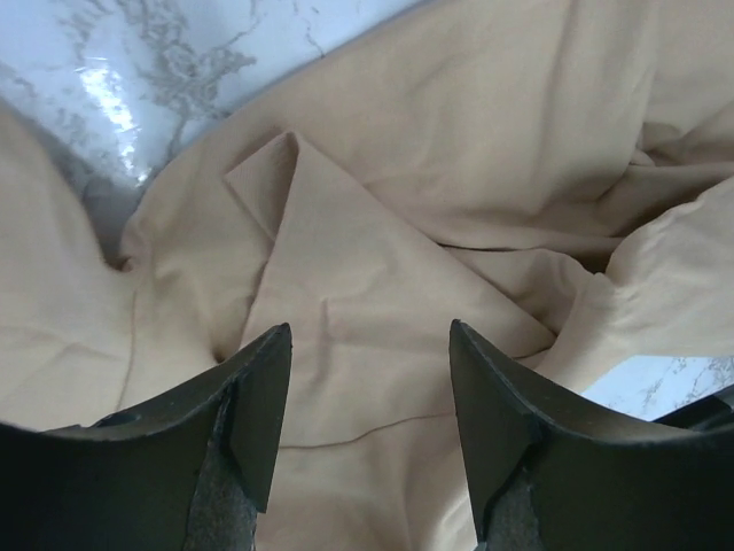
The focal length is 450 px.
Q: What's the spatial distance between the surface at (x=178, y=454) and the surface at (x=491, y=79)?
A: 167 mm
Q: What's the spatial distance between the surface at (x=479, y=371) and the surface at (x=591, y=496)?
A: 54 mm
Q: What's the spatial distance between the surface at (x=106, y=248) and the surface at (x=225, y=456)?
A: 110 mm
